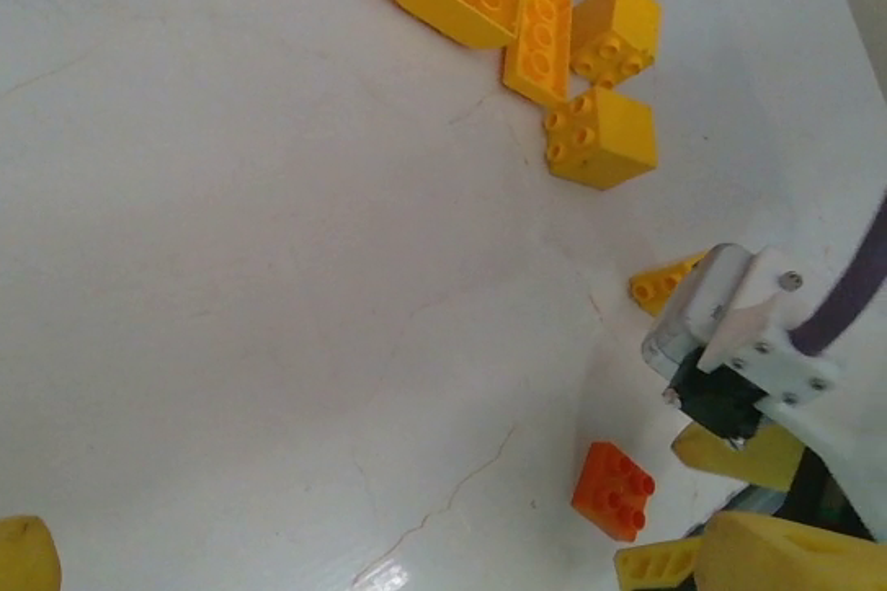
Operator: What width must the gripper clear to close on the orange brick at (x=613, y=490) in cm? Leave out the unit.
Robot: 3.2
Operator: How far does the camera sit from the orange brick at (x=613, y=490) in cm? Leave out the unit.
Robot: 26.8
